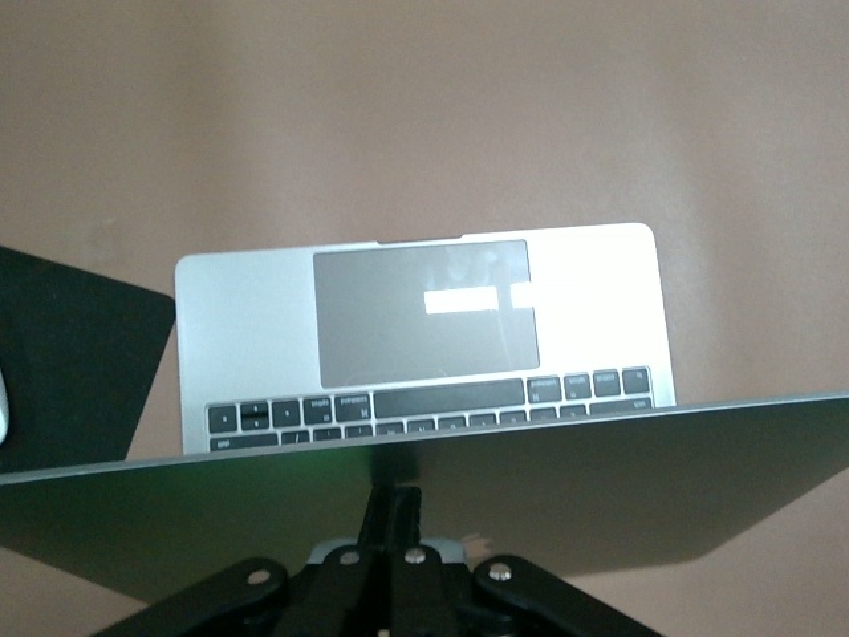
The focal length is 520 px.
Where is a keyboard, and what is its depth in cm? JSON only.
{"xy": [537, 398], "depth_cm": 31.7}
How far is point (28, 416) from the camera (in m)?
0.307
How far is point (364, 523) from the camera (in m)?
0.138
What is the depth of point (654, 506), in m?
0.214
